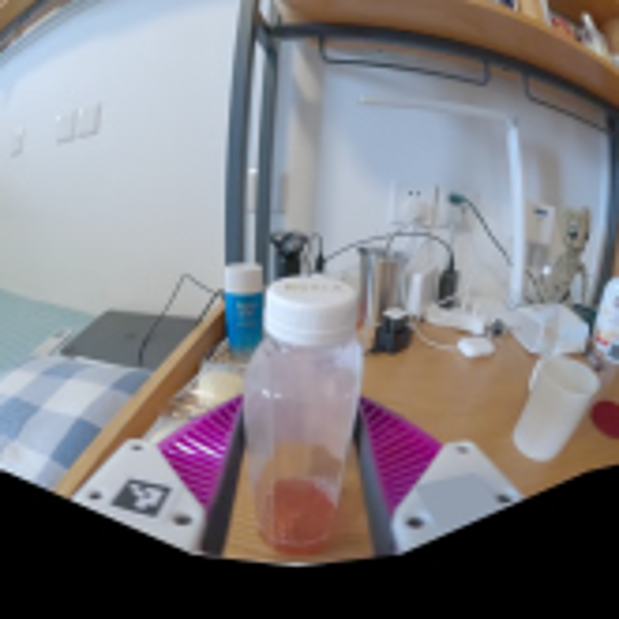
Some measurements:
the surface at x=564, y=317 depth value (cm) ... 49.3
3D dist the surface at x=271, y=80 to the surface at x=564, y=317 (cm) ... 73.8
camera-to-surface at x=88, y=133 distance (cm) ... 61.7
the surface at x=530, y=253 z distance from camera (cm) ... 58.7
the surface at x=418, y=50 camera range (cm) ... 47.8
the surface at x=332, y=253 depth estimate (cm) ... 63.4
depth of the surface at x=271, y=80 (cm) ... 51.7
